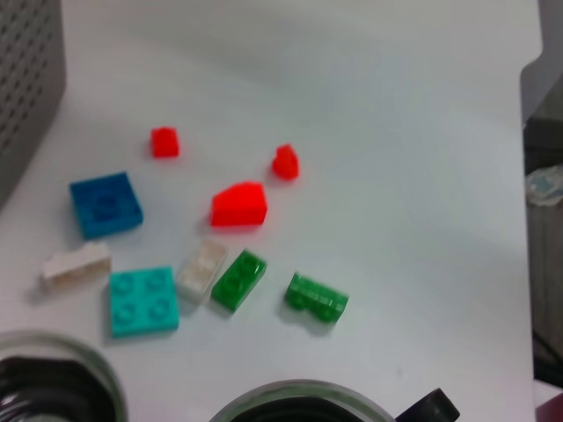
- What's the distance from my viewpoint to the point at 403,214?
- approximately 34.3 cm
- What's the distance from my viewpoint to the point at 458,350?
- approximately 29.3 cm
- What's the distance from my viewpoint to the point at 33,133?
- approximately 29.8 cm
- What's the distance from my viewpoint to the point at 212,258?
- approximately 28.4 cm
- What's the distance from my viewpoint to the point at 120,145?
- approximately 33.3 cm
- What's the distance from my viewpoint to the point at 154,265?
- approximately 28.8 cm
